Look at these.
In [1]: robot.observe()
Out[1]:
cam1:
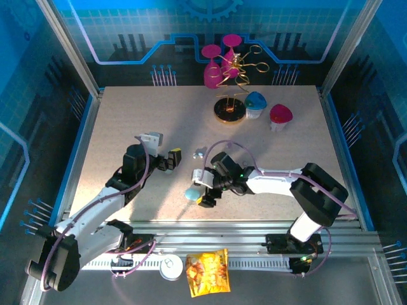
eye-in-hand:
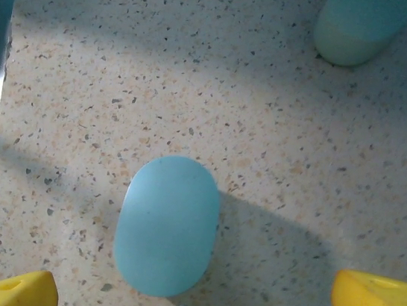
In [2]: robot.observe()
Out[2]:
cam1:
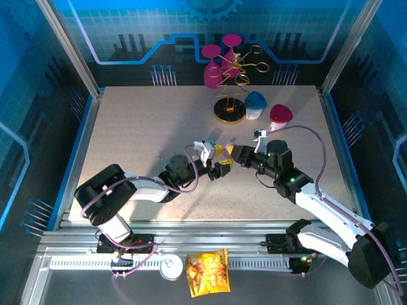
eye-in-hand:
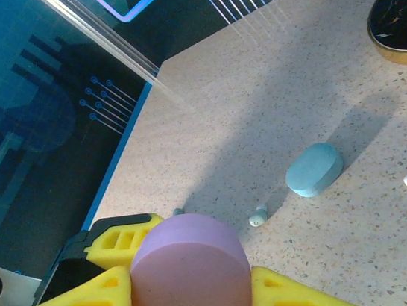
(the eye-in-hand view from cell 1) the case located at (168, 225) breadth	3.9 cm
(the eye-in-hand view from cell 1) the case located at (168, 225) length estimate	5.6 cm
